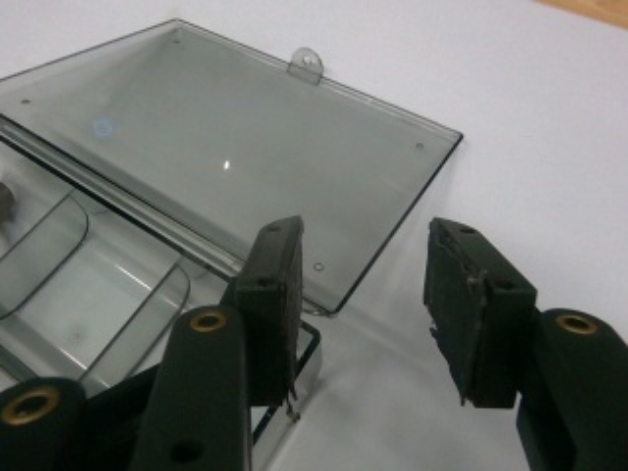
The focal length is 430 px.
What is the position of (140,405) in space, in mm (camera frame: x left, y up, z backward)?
(26, -25, -64)

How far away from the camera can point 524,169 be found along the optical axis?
0.20 m

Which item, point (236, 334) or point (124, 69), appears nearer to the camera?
point (236, 334)

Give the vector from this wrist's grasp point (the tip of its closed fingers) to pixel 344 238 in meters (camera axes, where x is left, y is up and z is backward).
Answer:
(-0.002, 0.005, -0.072)

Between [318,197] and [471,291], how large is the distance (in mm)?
124

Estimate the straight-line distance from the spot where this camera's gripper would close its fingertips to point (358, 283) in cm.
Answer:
5.2

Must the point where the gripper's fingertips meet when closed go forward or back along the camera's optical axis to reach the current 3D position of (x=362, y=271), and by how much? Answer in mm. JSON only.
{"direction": "forward", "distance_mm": 64}

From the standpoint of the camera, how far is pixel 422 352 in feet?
0.52

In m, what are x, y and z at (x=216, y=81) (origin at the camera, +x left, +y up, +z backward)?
(0.053, 0.084, -0.234)

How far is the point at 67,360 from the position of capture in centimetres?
16.5

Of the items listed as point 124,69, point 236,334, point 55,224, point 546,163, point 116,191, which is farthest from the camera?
point 124,69

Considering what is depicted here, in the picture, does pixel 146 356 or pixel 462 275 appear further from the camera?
pixel 146 356

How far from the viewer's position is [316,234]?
0.19 metres

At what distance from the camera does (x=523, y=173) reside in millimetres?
194

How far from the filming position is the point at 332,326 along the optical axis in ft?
0.55

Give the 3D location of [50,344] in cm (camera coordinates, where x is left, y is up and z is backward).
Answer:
(10.3, -4.3, -16.8)

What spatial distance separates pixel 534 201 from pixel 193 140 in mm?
164

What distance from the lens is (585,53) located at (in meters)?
0.23

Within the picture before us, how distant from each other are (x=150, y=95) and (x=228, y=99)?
0.143ft

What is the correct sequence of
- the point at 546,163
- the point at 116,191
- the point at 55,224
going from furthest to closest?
the point at 546,163 > the point at 55,224 > the point at 116,191

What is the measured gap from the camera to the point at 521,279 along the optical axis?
0.243ft

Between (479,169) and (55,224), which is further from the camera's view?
(479,169)

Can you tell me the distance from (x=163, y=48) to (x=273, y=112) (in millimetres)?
86

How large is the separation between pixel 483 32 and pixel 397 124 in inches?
3.43

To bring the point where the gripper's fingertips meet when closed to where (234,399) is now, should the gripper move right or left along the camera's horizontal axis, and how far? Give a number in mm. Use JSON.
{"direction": "left", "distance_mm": 22}

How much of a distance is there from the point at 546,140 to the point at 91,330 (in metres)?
0.22

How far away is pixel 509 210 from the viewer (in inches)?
7.31
